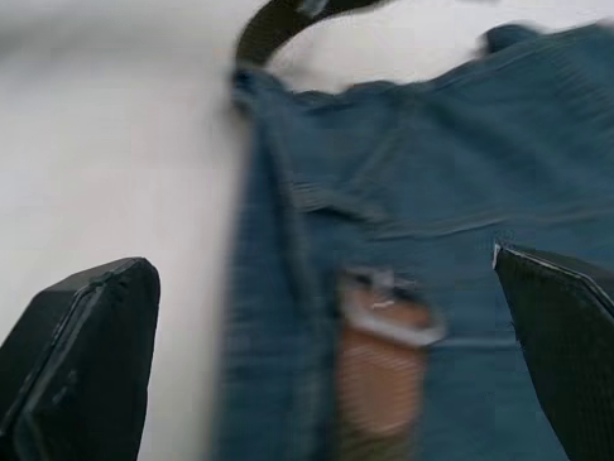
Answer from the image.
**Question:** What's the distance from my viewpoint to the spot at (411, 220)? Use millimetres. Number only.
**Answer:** 242

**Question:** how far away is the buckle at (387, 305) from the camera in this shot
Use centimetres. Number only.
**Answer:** 18.8

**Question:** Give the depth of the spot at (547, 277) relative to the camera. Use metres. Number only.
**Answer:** 0.083

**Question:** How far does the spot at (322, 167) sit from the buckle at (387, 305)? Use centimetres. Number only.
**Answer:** 9.0

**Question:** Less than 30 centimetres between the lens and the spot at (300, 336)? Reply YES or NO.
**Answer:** YES

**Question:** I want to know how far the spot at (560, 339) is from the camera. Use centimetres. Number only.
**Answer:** 7.9

